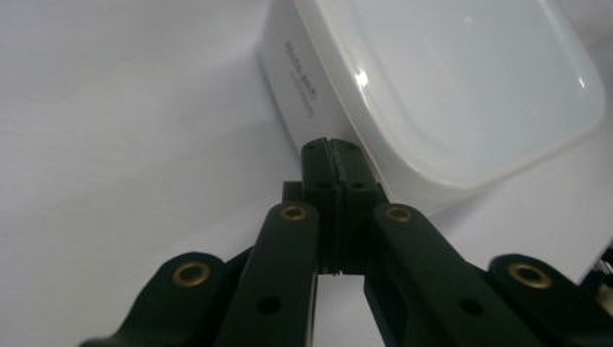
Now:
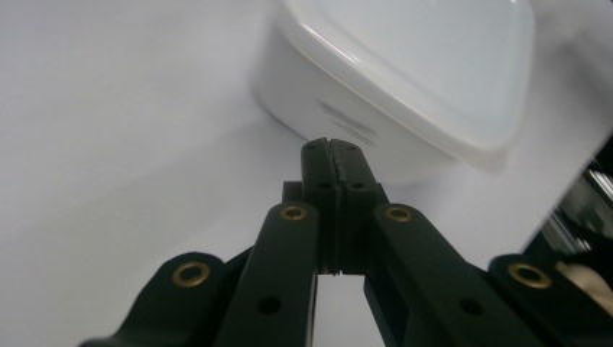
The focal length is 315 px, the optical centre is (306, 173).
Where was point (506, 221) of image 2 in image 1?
[574, 236]
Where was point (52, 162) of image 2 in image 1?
[165, 150]
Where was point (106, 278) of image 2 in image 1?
hidden
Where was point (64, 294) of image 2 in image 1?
hidden
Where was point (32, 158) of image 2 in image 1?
[148, 145]
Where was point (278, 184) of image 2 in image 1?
hidden
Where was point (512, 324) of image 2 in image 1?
on the gripper
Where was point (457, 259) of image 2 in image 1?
on the gripper
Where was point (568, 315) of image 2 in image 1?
on the gripper
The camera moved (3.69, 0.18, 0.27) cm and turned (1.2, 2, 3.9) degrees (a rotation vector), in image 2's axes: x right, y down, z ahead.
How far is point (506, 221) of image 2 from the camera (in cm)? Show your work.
In image 1: (574, 236)
Lens distortion: small
With the camera's turn undone = (574, 236) rotated by (-1.2, -2, -3.9) degrees = (560, 223)
Disparity in x = 560 − 506 = 54 px
Pixels from centre = 560 − 306 = 254 px
Depth = (focal length × move right − pixels from centre × move ahead) ÷ disparity = (315 × 3.69 − 254 × 0.27) ÷ 54 = (1162.35 − 68.58) ÷ 54 = 1093.77 ÷ 54 = 20.3 cm
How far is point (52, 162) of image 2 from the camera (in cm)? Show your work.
In image 1: (165, 150)
Lens distortion: small
With the camera's turn undone = (165, 150) rotated by (-1.2, -2, -3.9) degrees = (151, 166)
Disparity in x = 151 − 52 = 99 px
Pixels from centre = 151 − 306 = -155 px
Depth = (focal length × move right − pixels from centre × move ahead) ÷ disparity = (315 × 3.69 − (-155) × 0.27) ÷ 99 = (1162.35 − (-41.85)) ÷ 99 = 1204.2 ÷ 99 = 12.2 cm
